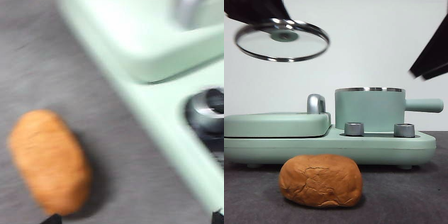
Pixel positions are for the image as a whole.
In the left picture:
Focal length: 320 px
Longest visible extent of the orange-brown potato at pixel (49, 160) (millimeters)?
about 94 millimeters
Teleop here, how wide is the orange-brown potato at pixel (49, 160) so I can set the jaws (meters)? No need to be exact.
about 0.05 meters
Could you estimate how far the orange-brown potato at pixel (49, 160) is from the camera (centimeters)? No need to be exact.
about 25 centimeters
